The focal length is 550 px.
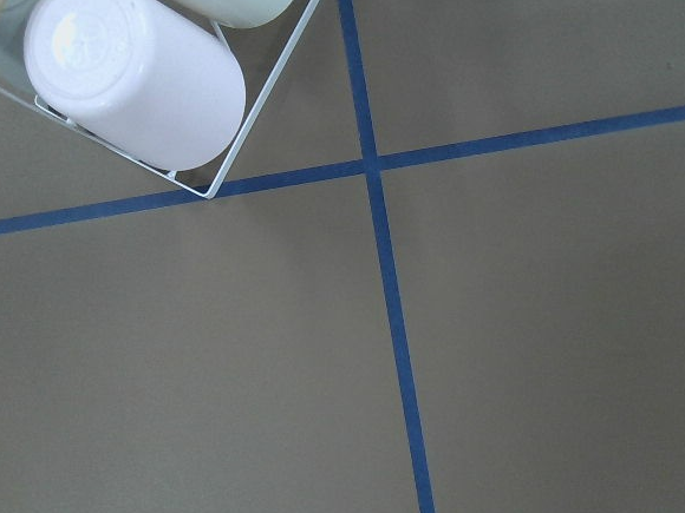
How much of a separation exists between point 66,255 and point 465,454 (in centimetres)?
30.3

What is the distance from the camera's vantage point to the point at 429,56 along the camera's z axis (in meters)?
0.371

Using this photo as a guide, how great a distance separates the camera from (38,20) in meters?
0.216

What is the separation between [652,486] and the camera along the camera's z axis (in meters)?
0.364

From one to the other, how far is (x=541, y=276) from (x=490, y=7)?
0.183 metres

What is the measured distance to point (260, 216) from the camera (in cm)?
37.2

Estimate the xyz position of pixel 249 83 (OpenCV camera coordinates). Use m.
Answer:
(-0.063, -0.117, 0.372)

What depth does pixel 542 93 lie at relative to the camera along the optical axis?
36.9 centimetres

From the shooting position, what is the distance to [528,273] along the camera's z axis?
1.205ft

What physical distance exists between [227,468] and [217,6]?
0.936ft

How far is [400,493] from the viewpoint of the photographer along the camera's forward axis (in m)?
0.367

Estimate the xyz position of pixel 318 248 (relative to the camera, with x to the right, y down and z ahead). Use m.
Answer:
(-0.016, -0.006, 0.371)

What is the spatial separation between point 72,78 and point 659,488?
0.415m

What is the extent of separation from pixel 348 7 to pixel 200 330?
0.240m

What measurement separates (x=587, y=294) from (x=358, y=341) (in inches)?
6.11

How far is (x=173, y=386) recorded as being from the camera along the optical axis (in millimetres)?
371

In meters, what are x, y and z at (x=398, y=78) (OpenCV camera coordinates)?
(0.038, -0.119, 0.371)

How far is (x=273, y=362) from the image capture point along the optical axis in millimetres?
370
